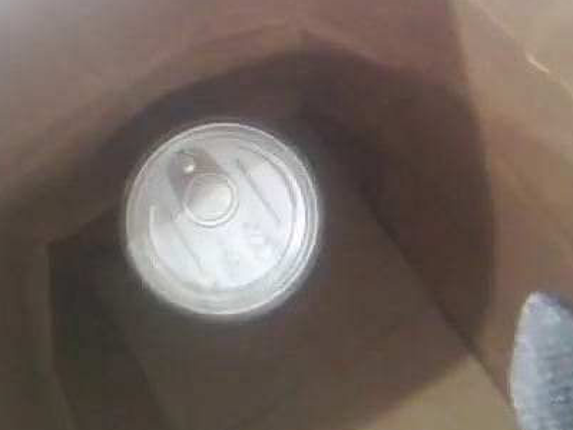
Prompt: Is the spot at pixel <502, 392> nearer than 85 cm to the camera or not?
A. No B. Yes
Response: B. Yes

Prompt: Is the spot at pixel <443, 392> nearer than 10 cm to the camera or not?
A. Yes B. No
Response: B. No

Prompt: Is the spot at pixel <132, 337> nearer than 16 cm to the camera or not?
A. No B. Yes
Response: A. No

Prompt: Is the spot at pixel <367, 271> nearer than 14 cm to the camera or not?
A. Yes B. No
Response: B. No

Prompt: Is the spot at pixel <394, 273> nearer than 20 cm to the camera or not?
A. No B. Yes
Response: A. No

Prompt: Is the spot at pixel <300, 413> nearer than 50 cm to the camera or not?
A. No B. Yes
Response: B. Yes

